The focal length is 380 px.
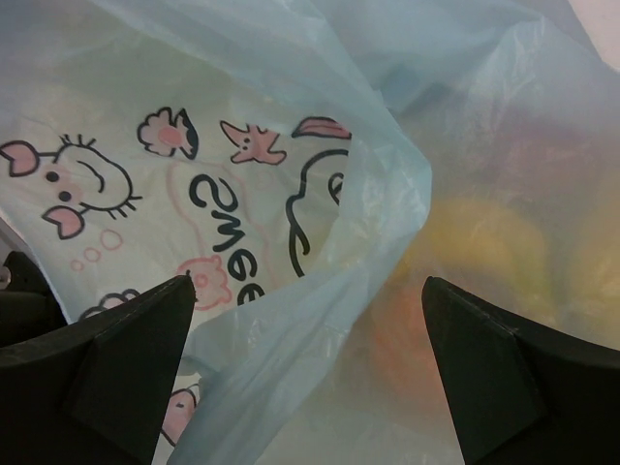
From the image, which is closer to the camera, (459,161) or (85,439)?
(85,439)

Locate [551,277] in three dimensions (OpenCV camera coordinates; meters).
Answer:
(0.152, 0.029, 0.234)

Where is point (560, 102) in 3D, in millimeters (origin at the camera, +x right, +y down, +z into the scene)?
(166, -84, 247)

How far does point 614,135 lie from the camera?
23.5 cm

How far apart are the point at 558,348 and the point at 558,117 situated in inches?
8.97

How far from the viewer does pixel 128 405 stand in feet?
0.31

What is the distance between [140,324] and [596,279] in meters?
0.25

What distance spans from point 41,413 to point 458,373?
0.10 m

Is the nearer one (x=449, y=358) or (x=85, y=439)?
(x=85, y=439)

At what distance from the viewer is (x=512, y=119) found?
0.26 m

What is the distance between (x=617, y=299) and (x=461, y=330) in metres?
0.18

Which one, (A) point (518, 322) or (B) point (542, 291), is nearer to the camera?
(A) point (518, 322)

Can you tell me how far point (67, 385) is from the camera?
7.2 centimetres

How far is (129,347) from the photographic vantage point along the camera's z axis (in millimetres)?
97

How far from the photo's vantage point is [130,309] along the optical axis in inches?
4.16

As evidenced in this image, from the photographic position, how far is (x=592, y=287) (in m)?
0.23

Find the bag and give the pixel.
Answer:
[291,145]

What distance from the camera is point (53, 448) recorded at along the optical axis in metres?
0.07
